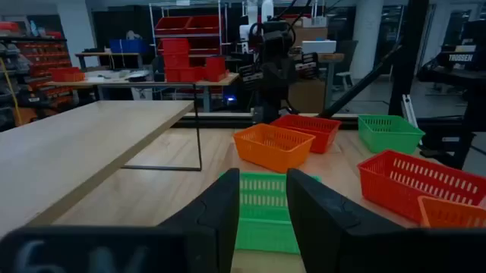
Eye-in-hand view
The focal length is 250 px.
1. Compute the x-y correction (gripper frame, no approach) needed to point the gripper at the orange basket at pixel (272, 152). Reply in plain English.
Move the gripper 4.5 centimeters to the right and 14.2 centimeters down.
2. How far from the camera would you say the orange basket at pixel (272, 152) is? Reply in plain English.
I'd say 50.3 centimeters.
